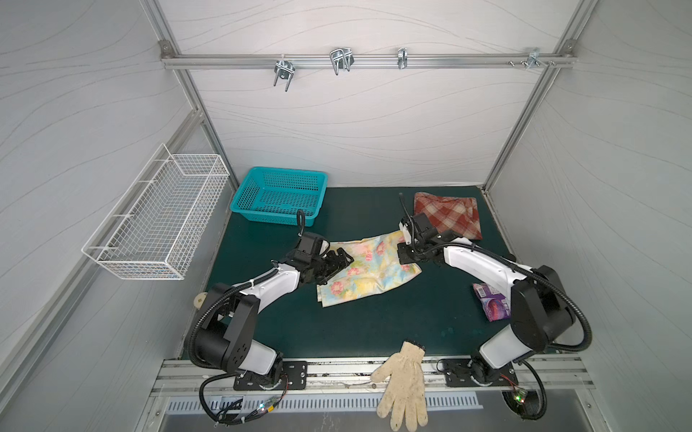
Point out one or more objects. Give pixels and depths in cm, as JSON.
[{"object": "white ventilation grille strip", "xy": [434, 400], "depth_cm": 72.0}, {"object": "beige knitted glove", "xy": [404, 395], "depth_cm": 71.9}]
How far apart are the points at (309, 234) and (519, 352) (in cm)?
56.3
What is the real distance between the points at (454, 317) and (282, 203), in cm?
81.7
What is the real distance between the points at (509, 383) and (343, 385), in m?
0.46
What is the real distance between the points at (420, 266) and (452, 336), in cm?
23.6
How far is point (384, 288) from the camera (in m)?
0.89
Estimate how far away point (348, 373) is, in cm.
76.6
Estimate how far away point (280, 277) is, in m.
0.59
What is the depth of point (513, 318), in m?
0.49
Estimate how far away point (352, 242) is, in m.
1.03
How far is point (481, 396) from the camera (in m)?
0.73
